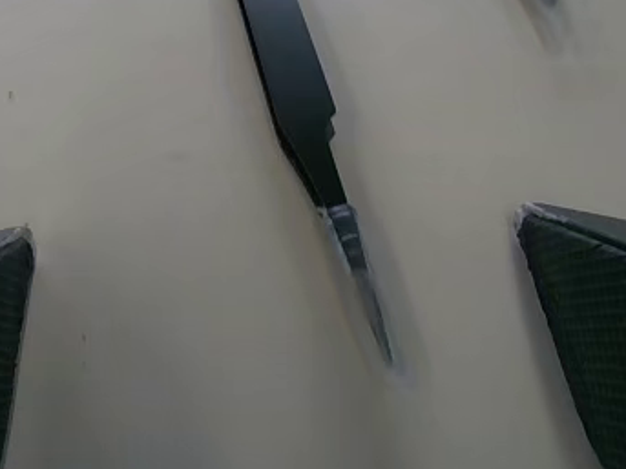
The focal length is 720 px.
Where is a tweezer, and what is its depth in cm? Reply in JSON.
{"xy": [294, 84], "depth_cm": 11.5}
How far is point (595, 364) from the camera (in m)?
0.083
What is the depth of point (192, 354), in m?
0.096
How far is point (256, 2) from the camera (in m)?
0.123
